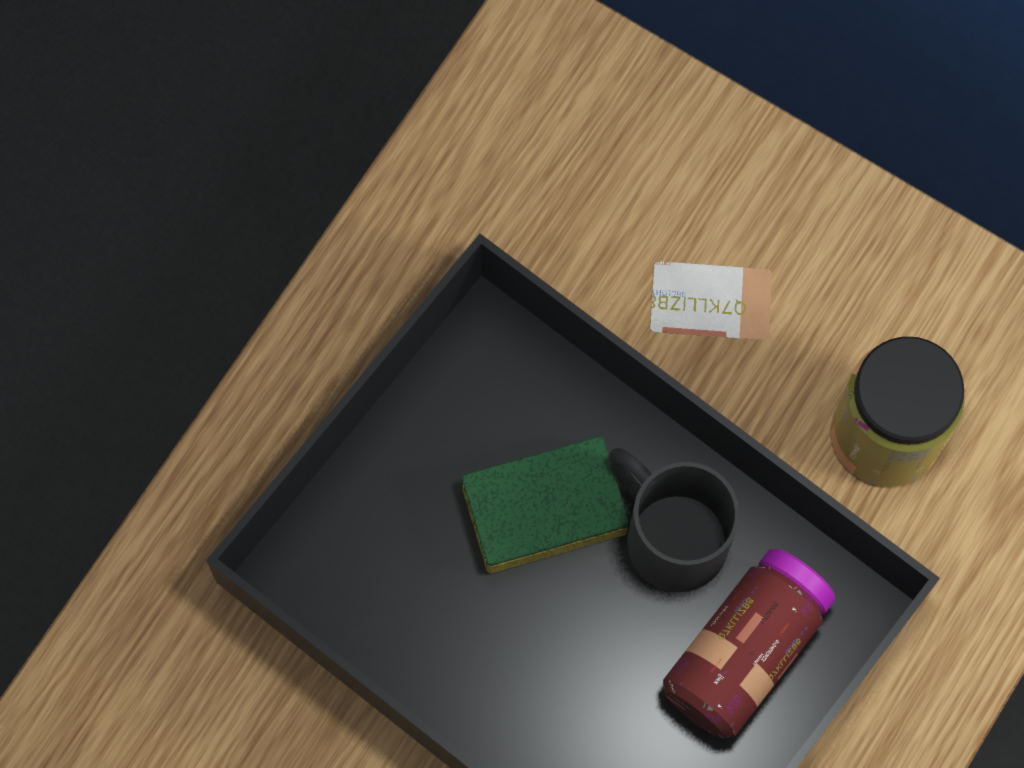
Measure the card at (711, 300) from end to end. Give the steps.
True span ≈ 8.6 cm
Endpoints: (652, 296), (769, 305)
Span in pixels = sqrt((769 - 652)^2 + (305 - 296)^2) = 117 px
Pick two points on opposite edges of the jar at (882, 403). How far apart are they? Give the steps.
True span ≈ 7.8 cm
Endpoints: (846, 385), (949, 437)
Span in pixels = sqrt((949 - 846)^2 + (437 - 385)^2) = 115 px
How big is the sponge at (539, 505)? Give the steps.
True span ≈ 10.5 cm
Endpoints: (473, 525), (617, 483)
Span in pixels = sqrt((617 - 473)^2 + (525 - 483)^2) = 150 px
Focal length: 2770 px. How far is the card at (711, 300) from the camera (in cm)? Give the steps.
Distance = focal length * true span / span in pixels = 2770 * 8.6 / 117 = 203.6 cm
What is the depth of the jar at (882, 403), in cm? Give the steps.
Distance = focal length * true span / span in pixels = 2770 * 7.8 / 115 = 187.9 cm
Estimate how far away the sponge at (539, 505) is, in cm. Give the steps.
Distance = focal length * true span / span in pixels = 2770 * 10.5 / 150 = 193.9 cm
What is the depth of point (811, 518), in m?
1.961
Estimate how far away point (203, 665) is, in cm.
194.4
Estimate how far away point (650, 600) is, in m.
1.956
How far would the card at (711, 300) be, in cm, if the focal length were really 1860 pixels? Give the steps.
Distance = focal length * true span / span in pixels = 1860 * 8.6 / 117 = 136.7 cm
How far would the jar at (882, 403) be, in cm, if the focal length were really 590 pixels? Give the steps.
Distance = focal length * true span / span in pixels = 590 * 7.8 / 115 = 40.0 cm
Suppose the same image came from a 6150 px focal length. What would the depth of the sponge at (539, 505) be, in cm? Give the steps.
Distance = focal length * true span / span in pixels = 6150 * 10.5 / 150 = 430.5 cm
